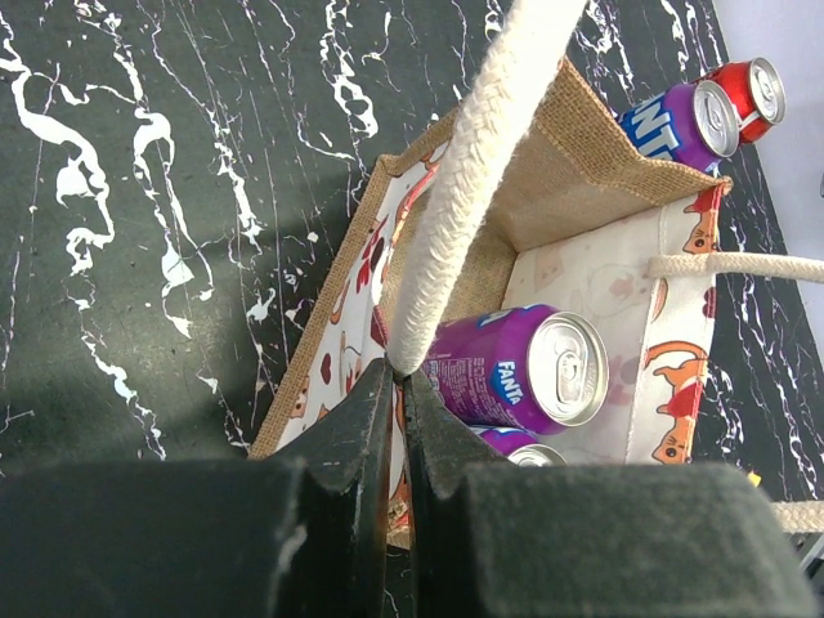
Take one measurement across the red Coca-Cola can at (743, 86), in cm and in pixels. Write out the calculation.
Real span ≈ 5.9 cm
Edge pixels: (727, 64), (773, 125)
Span in pixels = √((773 − 727)² + (125 − 64)²) = 76 px
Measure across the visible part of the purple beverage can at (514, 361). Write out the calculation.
Real span ≈ 5.7 cm
Edge pixels: (506, 310), (525, 429)
Span in pixels = √((525 − 506)² + (429 − 310)²) = 121 px
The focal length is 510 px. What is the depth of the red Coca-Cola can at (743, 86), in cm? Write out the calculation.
Depth = focal length × real span ÷ span in pixels = 510 × 5.9 ÷ 76 = 39.6 cm
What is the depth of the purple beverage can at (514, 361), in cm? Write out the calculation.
Depth = focal length × real span ÷ span in pixels = 510 × 5.7 ÷ 121 = 24.0 cm
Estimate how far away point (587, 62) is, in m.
0.461
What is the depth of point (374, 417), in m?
0.102
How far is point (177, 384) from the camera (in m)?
0.255
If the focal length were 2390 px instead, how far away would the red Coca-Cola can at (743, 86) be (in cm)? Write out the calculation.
Depth = focal length × real span ÷ span in pixels = 2390 × 5.9 ÷ 76 = 185.5 cm
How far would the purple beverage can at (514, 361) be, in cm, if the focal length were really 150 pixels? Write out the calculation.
Depth = focal length × real span ÷ span in pixels = 150 × 5.7 ÷ 121 = 7.1 cm
